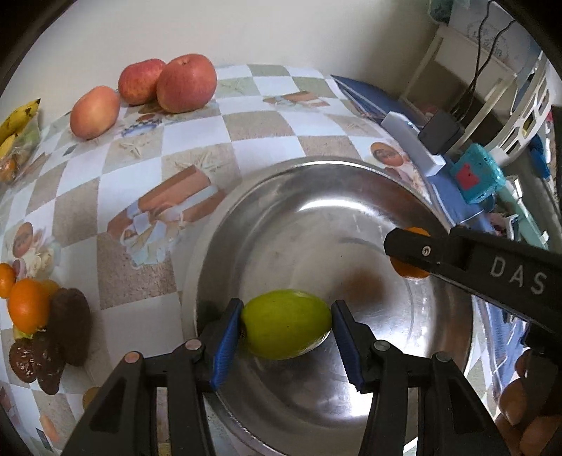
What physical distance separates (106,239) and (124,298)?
5.3 cm

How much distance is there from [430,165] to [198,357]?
0.339 m

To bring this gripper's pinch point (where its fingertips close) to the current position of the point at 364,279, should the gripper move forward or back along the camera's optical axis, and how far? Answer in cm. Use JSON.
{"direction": "forward", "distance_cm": 3.0}

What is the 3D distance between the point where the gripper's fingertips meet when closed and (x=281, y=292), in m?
0.023

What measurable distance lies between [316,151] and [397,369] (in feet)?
0.659

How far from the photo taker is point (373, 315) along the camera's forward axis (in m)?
0.153

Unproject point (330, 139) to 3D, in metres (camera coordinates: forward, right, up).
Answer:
(0.215, 0.051, 0.120)

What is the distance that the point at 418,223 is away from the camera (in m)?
0.176

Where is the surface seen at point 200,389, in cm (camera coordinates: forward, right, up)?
(6.2, -3.1, -5.2)

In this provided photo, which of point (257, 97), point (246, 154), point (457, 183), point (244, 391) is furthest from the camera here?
point (457, 183)

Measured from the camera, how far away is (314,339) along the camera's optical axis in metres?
0.102

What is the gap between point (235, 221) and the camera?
13.3 cm

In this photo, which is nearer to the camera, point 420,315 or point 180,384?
point 180,384

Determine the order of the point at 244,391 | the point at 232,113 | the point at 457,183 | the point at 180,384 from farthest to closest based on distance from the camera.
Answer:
the point at 457,183, the point at 232,113, the point at 244,391, the point at 180,384

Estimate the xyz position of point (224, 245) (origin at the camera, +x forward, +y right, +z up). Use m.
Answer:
(0.129, -0.037, 0.001)

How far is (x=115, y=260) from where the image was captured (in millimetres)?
127

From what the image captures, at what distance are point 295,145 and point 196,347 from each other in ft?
0.638

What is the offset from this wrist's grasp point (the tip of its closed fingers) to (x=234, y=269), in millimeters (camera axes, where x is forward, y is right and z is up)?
(4, -32, 20)

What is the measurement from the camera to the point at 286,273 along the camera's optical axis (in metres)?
0.150

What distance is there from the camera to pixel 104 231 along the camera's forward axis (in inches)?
5.16

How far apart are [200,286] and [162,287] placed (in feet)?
0.139

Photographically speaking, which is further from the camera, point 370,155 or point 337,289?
point 370,155

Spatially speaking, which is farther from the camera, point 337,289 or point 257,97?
point 257,97

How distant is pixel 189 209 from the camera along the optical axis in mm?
154

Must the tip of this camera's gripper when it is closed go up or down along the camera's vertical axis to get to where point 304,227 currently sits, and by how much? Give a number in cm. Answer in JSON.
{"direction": "up", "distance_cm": 4.9}

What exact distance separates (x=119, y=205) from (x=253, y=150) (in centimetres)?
13.1

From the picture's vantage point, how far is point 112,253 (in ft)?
0.421
